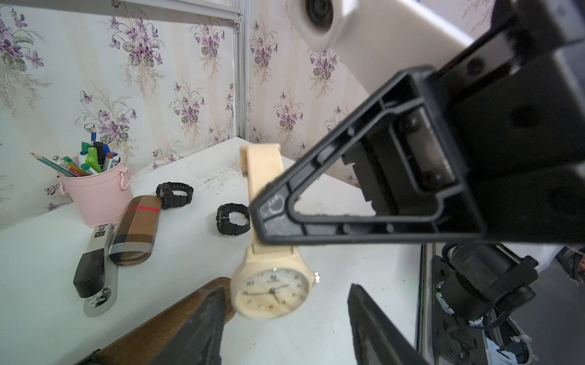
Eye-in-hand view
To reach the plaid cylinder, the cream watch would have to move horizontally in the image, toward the left.
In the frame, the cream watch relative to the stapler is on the right.
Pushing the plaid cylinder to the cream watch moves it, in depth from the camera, closer
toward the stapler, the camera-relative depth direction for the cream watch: farther
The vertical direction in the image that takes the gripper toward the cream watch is up.
